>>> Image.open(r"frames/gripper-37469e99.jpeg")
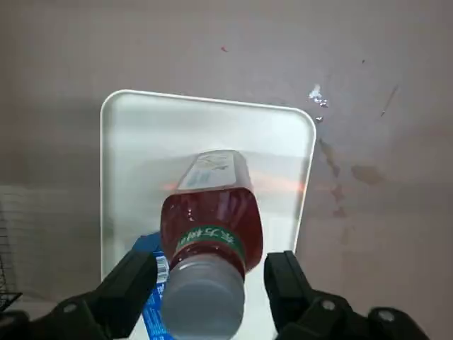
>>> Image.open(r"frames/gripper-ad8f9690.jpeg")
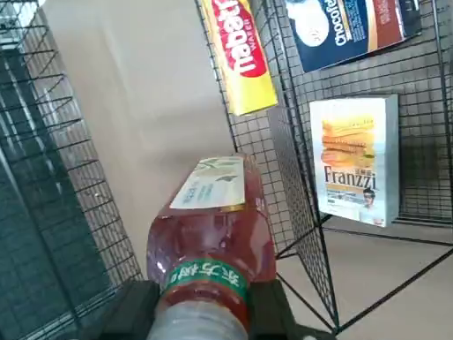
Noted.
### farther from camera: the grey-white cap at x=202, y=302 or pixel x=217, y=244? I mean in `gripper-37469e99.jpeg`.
pixel x=217, y=244

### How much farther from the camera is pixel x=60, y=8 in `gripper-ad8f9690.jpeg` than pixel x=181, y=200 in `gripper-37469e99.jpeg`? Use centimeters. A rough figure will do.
81 cm

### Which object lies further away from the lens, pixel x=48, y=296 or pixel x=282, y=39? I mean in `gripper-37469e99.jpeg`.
pixel x=48, y=296

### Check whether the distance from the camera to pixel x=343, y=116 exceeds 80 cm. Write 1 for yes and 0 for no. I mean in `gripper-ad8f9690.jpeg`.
0

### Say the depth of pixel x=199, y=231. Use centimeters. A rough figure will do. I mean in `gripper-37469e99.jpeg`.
around 16 cm

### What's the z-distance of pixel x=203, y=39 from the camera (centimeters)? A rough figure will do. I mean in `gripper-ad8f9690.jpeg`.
around 62 cm

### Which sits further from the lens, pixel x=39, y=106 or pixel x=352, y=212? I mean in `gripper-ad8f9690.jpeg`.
pixel x=39, y=106

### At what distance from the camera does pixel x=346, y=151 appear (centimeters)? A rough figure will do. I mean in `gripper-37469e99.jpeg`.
around 35 cm

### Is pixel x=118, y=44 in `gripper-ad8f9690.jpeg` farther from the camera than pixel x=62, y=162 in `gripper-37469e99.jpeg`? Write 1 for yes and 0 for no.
1

